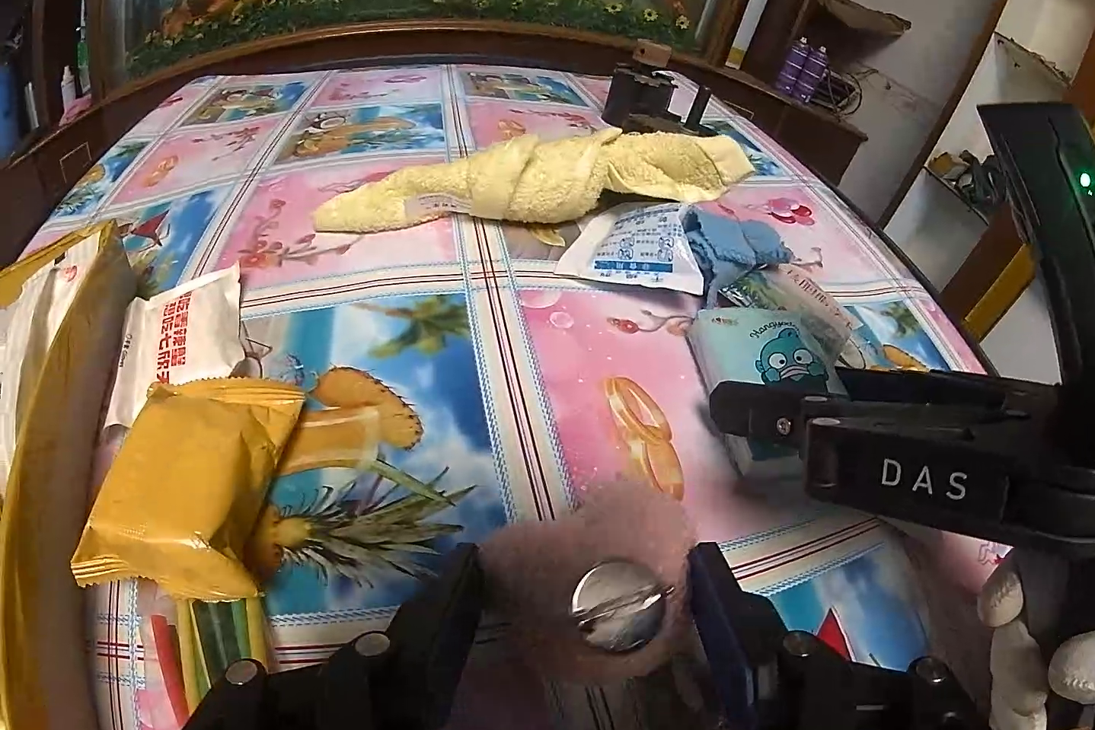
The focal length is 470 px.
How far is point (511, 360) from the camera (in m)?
0.174
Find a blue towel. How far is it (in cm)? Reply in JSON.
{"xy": [729, 247], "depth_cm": 20.5}
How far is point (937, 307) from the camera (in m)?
0.293
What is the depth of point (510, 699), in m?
0.108
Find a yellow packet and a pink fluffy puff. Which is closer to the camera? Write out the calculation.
Yellow packet: pixel (183, 487), depth: about 8.8 cm
Pink fluffy puff: pixel (534, 563), depth: about 10.9 cm
Compare the depths: 8.8 < 10.9
Closer to the camera: yellow packet
